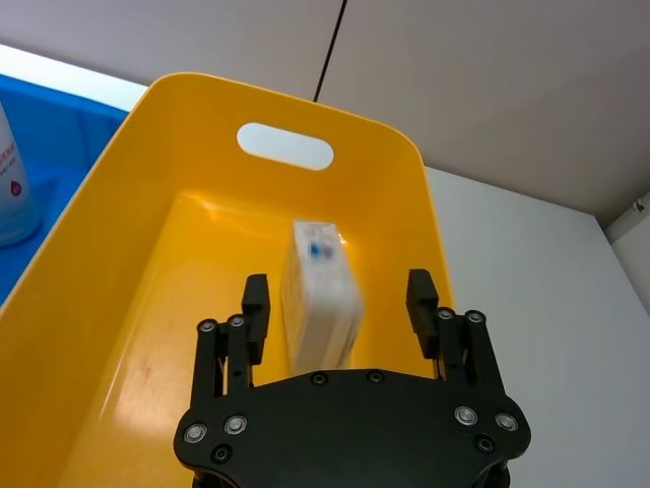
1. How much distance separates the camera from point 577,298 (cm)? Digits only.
44.9
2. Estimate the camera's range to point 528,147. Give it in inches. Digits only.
20.4
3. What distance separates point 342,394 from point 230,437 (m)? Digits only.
0.032
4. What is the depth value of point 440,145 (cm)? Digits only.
52.4
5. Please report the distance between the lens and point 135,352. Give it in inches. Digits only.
10.3
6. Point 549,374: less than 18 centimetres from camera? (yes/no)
No
